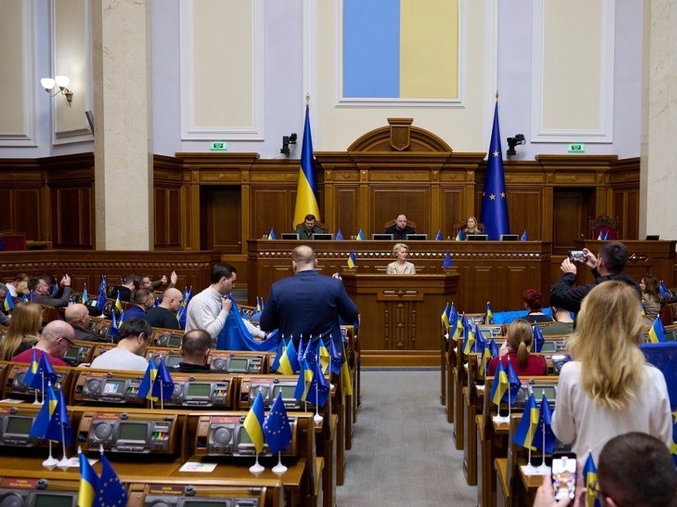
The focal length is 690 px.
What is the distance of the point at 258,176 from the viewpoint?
50.8 ft

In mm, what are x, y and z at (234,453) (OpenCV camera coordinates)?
(-495, 963, 3396)

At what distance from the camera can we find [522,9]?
593 inches

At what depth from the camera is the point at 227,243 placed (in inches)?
633

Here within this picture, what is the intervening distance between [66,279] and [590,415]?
8666 mm

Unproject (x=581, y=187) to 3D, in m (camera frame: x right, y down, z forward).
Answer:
(5.41, -1.47, 15.07)

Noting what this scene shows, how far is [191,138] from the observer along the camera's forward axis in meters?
15.5

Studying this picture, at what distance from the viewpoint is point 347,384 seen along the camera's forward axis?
5.41m

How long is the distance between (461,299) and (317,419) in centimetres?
698

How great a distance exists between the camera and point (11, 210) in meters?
16.4

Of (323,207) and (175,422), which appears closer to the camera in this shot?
(175,422)

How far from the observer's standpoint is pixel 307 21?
50.2ft

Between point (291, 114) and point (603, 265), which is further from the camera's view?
point (291, 114)

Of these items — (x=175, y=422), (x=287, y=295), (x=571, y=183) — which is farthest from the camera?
(x=571, y=183)

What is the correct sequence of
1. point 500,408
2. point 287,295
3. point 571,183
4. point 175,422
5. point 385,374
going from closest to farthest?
point 175,422 < point 500,408 < point 287,295 < point 385,374 < point 571,183

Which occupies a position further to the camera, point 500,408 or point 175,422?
point 500,408

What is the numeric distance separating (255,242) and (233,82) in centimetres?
572

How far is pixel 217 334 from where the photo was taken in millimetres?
5955

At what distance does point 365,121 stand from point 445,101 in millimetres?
1823

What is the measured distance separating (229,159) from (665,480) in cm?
1436

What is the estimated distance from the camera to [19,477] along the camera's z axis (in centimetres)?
283

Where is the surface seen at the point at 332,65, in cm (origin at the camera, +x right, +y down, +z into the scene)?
(-12, -415, 1533)

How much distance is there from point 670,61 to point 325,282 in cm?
1080
